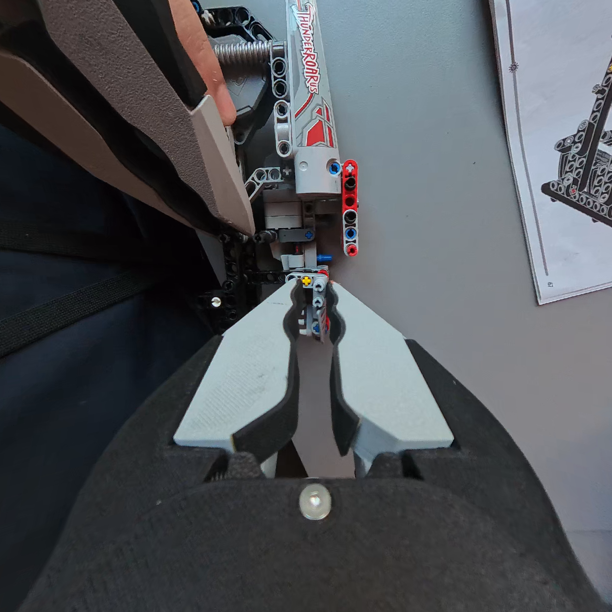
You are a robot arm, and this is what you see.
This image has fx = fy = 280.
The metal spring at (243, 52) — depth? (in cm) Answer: 12.8
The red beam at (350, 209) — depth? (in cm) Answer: 14.1
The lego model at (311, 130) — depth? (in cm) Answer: 13.0
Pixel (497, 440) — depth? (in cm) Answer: 6.2
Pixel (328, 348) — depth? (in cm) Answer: 21.8
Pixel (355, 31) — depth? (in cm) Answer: 15.5
